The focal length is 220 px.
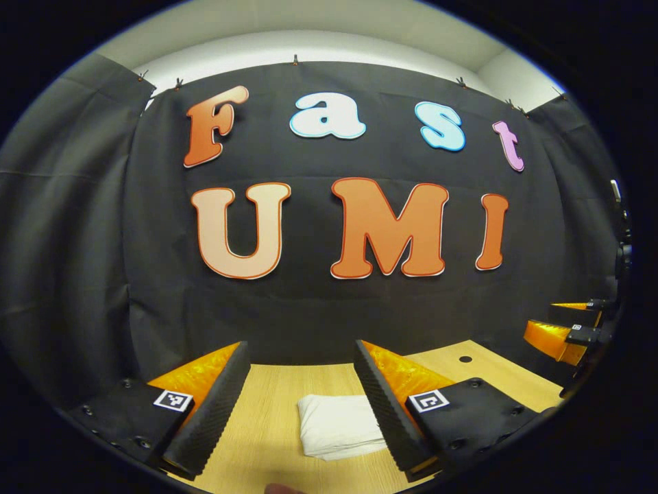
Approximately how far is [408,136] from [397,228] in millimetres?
398

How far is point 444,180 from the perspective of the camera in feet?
2.247

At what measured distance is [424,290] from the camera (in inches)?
28.22

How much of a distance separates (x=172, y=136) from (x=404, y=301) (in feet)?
3.777

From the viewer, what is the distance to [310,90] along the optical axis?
0.655 m

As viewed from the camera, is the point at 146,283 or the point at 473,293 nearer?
the point at 146,283

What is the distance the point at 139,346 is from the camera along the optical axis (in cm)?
52.9

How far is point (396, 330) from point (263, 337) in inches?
19.52

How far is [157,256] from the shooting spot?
62.9 centimetres

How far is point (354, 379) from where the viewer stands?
687 millimetres

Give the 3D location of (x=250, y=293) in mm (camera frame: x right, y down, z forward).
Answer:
(-267, 184, 700)

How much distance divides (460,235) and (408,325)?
42.2cm

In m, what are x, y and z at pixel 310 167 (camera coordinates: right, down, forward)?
(-0.056, -0.297, 0.671)

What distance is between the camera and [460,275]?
72.8 centimetres

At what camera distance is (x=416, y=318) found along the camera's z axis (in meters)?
0.731

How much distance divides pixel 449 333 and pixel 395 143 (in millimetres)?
864

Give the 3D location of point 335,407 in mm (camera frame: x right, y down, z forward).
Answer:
(42, 568, 515)

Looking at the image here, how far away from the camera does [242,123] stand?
24.89 inches

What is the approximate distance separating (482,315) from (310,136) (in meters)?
1.092

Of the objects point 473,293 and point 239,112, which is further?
point 473,293
